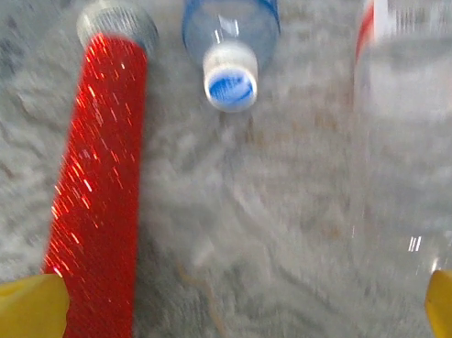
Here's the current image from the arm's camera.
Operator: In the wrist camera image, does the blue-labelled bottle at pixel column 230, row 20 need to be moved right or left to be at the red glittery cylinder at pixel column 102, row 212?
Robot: left
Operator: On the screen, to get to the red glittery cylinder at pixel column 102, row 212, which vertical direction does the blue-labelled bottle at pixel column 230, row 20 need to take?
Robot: down
